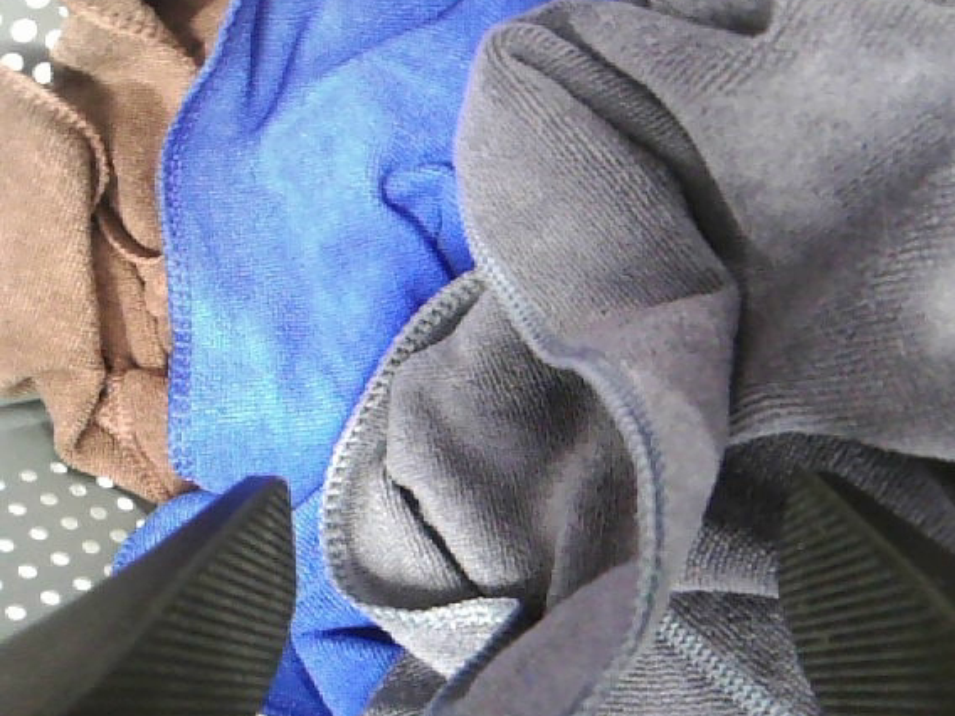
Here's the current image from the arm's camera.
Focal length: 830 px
[request] Relative to the fingertips, is the blue towel at pixel 301,199 or the grey towel at pixel 807,284 nearer? Tell me briefly.
[reply] The nearer one: the grey towel.
[request] remaining TCP advance to the brown towel at pixel 76,251? Answer in a sentence.
[reply] It's 4.8 in.
[request] If I wanted my jaws lined up with the brown towel at pixel 76,251, how far would I slide sideways? Reply in plain English.
[reply] 4.9 in to the left to line up with the brown towel at pixel 76,251.
[request] In the eye-in-hand camera, how far vertically is the brown towel at pixel 76,251 from the gripper's approach line? Answer in a sentence.
[reply] You need 0.3 in up.
